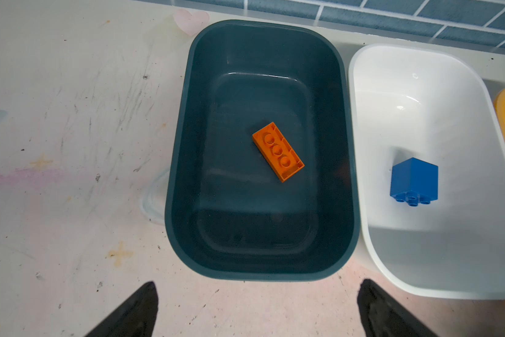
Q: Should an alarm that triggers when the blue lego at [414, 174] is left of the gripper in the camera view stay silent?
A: yes
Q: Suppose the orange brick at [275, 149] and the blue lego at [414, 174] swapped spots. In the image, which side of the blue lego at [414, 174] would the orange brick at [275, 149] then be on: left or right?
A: right
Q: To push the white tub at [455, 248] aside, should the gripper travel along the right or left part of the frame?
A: right
